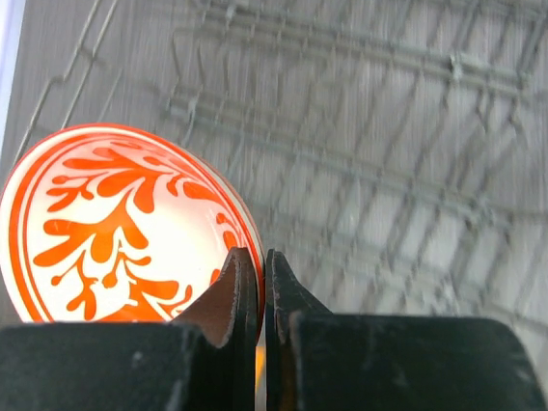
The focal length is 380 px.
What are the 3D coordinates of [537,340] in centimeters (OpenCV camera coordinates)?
(22.4, 11.4, 32.1)

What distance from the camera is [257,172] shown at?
14.97 inches

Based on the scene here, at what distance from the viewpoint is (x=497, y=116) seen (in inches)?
13.52

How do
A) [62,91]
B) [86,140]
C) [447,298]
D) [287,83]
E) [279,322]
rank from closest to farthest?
[279,322], [86,140], [447,298], [287,83], [62,91]

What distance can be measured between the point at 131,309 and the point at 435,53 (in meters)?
0.344

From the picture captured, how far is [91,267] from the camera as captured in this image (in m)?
0.172

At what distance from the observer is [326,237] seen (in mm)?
361

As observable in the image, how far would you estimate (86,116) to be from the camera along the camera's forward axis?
42.5 cm

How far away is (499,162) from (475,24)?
0.131 metres

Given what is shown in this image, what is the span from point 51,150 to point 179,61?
29.7cm

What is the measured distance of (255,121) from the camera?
386 millimetres

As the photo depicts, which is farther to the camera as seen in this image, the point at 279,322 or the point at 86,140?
the point at 86,140

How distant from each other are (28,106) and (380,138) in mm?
405

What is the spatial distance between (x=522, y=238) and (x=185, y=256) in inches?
11.92

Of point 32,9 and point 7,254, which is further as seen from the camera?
point 32,9

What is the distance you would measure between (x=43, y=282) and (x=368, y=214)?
27.2cm

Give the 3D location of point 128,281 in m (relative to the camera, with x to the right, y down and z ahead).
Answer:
(-0.068, 0.035, 0.174)

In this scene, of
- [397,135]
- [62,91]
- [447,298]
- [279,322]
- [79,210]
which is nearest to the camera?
[279,322]

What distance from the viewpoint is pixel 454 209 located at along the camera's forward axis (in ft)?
1.123

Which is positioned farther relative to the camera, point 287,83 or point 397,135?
point 287,83

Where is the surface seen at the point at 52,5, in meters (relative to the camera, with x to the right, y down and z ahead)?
(-0.267, -0.241, 0.449)

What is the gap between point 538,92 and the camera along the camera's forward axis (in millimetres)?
339

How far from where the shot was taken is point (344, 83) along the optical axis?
1.222ft
